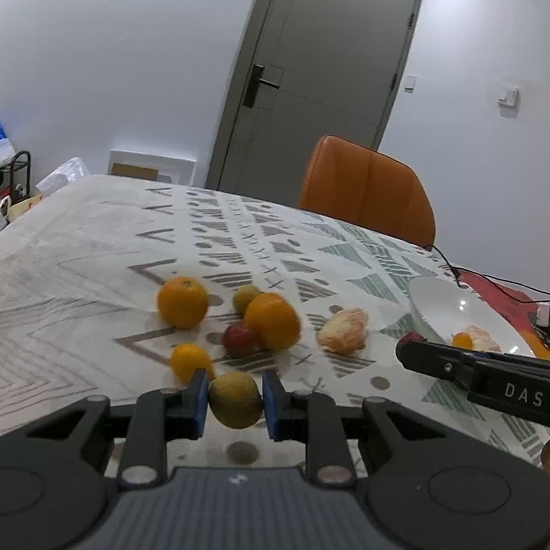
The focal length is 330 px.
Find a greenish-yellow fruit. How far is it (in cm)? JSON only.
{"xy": [234, 398], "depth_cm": 12.7}
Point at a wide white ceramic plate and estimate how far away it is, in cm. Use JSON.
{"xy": [442, 307], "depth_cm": 36.5}
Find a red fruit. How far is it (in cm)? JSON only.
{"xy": [239, 340], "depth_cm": 22.2}
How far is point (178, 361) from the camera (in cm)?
19.4
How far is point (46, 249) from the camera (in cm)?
27.3
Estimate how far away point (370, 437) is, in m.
0.084
